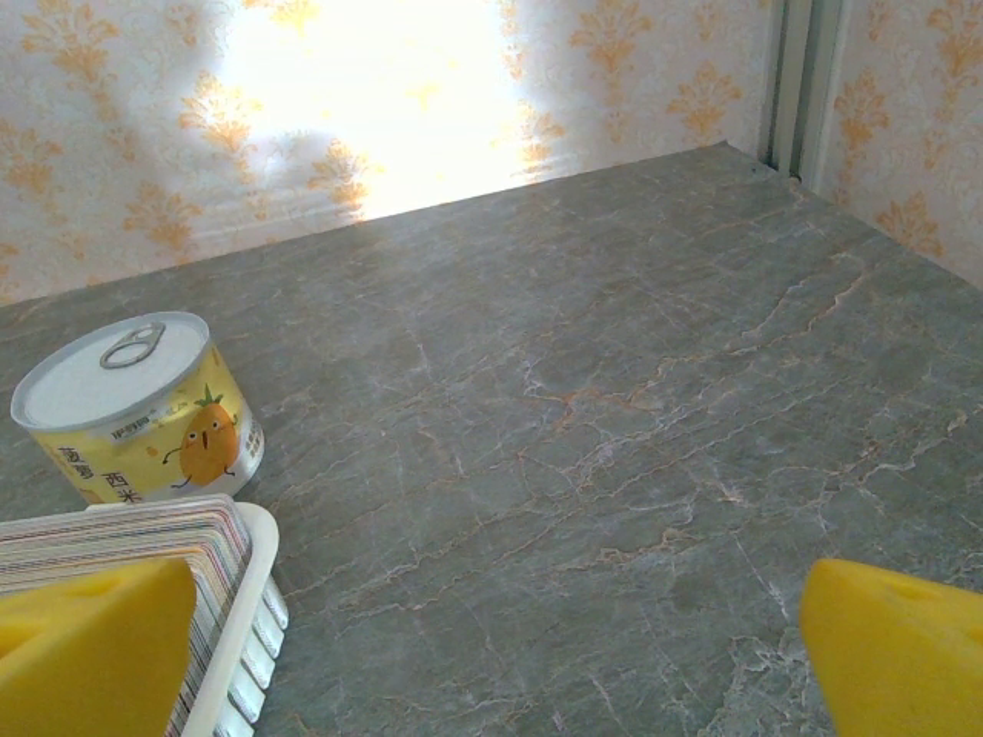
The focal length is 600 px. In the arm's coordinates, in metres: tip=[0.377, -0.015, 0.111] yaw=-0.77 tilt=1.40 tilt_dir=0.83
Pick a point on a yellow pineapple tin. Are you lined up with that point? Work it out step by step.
Yellow pineapple tin: at (140, 406)
Where the gripper would land if lowered vertically: below the image
Offset right in the image: about -0.138 m
Offset up in the image: about 0.112 m
Image right, in the arm's axes = (cos(yaw), sin(yaw)) = (cos(-0.77), sin(-0.77)) = (0.718, -0.696)
Image up, in the arm's axes = (-sin(yaw), cos(yaw)) = (0.696, 0.718)
Move = offset right * image right + offset up * image up = -0.138 * (0.718, -0.696) + 0.112 * (0.696, 0.718) = (-0.021, 0.176) m
Target = tip + move = (0.377, -0.015) + (-0.021, 0.176) = (0.356, 0.161) m
Distance to move = sqrt((-0.021)^2 + 0.176^2) = 0.177 m
Lined up (within 0.02 m)? 0.177 >= 0.02, so no
